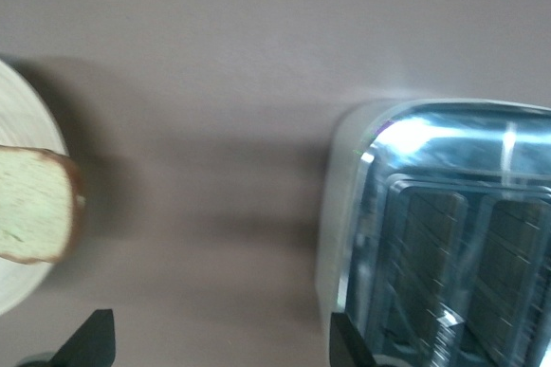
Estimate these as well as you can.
**Question:** Suppose the dark crust stays put and the gripper edges right from the camera's view. Does the gap between them shrink?
A: no
B: yes
**Answer:** A

**Question:** If this photo were flipped vertically, would the dark crust appear on the left or right side of the gripper?
A: right
B: left
**Answer:** B

